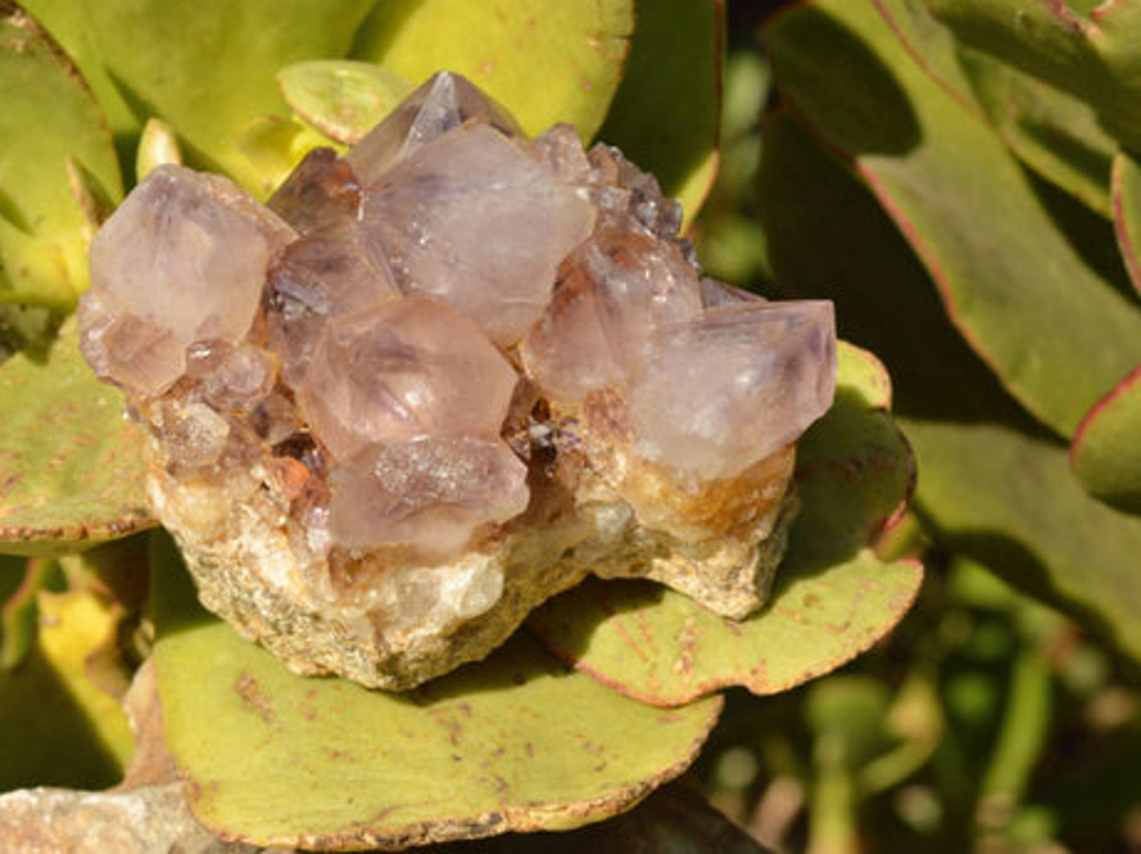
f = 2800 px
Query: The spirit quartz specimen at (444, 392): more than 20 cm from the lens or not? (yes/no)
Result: Yes.
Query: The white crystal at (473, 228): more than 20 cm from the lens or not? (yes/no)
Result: Yes.
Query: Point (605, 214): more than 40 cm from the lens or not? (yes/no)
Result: No.
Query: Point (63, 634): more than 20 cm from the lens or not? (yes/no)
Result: Yes.
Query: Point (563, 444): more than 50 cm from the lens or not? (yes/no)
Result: No.
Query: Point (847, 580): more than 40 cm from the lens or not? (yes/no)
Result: No.
